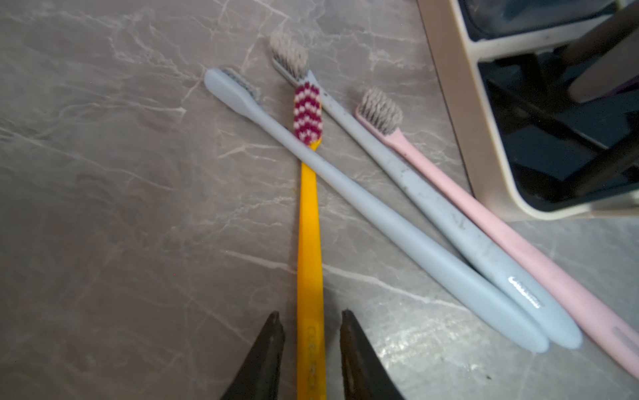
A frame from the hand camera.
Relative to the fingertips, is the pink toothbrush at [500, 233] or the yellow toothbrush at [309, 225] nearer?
The yellow toothbrush is closer.
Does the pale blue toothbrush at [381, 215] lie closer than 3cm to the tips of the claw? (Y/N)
N.
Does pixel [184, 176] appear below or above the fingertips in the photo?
Pixel [184, 176] appears above the fingertips in the photo.
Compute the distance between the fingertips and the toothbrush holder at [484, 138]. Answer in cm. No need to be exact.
approx 11cm
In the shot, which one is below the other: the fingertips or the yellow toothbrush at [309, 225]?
In the shot, the fingertips are below the yellow toothbrush at [309, 225].
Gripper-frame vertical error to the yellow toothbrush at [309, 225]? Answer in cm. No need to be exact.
Move the gripper 3cm up.
